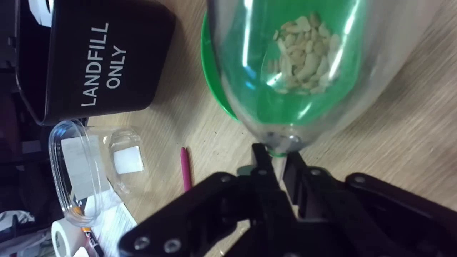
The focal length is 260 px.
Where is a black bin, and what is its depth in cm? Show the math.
Position in the image: (106, 64)
Endpoints: (17, 62), (163, 62)
Apparent span = 163 - 17 = 146 px
Actual span ≈ 20.1 cm
Depth = focal length * actual span / apparent span = 260 * 20.1 / 146 = 35.8 cm
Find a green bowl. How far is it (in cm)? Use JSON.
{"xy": [211, 71], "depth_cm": 27.0}
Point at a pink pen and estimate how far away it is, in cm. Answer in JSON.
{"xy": [185, 167], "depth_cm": 41.8}
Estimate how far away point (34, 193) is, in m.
1.980
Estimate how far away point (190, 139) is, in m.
0.418
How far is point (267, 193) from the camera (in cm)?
10.1
